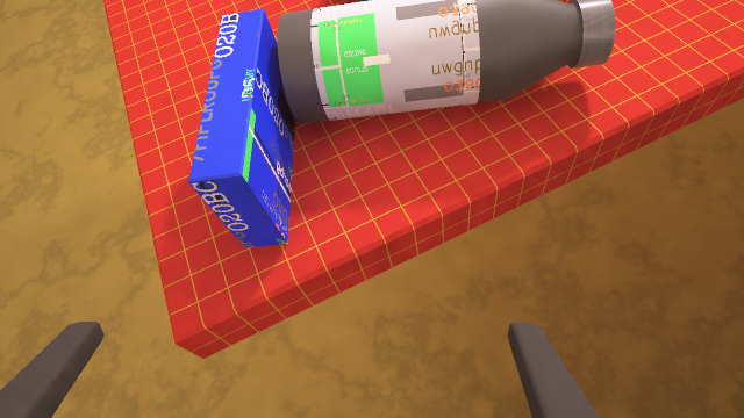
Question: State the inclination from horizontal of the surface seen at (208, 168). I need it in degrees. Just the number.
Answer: 0

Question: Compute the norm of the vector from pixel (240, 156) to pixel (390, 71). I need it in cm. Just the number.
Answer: 8

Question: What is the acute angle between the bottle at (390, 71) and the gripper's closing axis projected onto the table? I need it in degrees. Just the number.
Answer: 2

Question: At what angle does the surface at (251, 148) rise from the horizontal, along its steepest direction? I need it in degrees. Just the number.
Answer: 89

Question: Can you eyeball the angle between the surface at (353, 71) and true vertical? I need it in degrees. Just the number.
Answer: 33

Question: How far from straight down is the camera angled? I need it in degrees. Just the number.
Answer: 32

